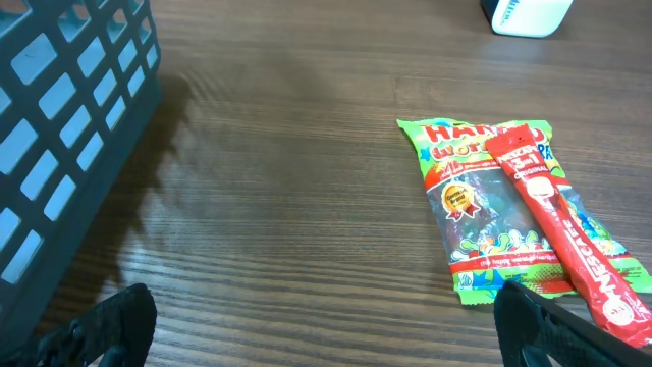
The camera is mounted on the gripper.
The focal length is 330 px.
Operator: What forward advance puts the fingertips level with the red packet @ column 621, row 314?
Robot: 2.7 in in the pointing direction.
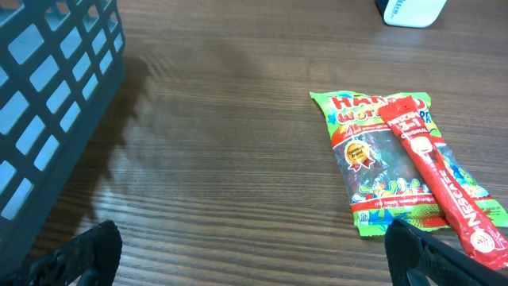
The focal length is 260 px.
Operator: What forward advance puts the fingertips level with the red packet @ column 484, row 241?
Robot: 2.8 in in the pointing direction.
